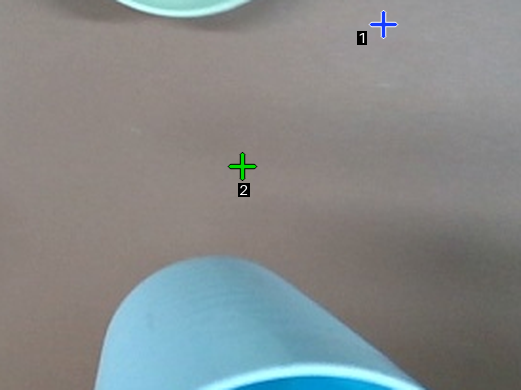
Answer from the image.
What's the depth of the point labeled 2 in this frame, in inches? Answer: About 17.0 inches.
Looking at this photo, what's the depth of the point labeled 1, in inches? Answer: About 17.1 inches.
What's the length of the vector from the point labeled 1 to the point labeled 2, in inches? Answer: About 4.4 inches.
